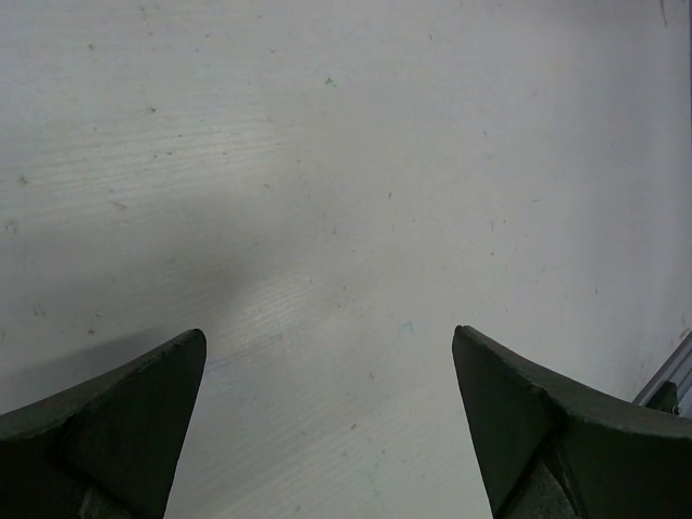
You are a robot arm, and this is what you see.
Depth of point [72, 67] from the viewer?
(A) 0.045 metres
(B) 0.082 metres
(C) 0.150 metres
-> C
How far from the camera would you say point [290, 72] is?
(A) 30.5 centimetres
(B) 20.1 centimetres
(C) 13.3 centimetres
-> B
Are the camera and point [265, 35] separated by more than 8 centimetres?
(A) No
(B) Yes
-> B
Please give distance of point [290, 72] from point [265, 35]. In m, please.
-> 0.019 metres
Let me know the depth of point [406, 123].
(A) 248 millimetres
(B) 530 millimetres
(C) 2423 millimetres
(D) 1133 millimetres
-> A
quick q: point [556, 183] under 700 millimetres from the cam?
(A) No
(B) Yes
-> B
